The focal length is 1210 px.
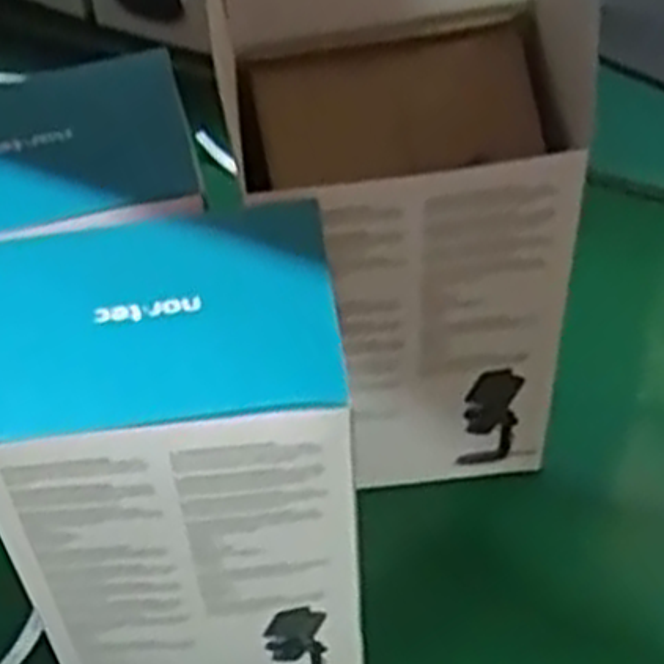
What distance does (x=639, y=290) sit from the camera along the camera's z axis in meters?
1.327

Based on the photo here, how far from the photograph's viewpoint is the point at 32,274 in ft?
1.663

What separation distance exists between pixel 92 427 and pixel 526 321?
0.249m

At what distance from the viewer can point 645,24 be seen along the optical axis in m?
0.971

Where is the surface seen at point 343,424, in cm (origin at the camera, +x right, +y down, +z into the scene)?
(0.4, 3.5, 45.8)

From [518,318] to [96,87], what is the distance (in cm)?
23.7

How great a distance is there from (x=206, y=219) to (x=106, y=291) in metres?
0.057

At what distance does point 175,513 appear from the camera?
0.482 metres

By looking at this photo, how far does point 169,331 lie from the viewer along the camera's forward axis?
479mm

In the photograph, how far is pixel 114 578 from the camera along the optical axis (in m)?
0.514

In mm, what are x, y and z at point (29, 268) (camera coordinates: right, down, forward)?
(-130, -27, 510)

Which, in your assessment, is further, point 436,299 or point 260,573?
point 436,299

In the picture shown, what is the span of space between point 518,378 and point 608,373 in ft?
2.580

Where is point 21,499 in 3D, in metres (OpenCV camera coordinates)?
(-0.124, 0.067, 0.468)

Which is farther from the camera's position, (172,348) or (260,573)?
(260,573)

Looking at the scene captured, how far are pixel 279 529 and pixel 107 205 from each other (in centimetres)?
16.4

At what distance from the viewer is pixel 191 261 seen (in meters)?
0.510

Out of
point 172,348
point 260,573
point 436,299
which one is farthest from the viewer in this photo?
point 436,299

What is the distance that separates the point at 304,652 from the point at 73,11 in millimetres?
691

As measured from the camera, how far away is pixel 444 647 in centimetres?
78.0

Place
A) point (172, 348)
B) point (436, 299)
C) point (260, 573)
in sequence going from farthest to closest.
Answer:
point (436, 299), point (260, 573), point (172, 348)

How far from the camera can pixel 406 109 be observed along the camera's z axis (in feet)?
2.051
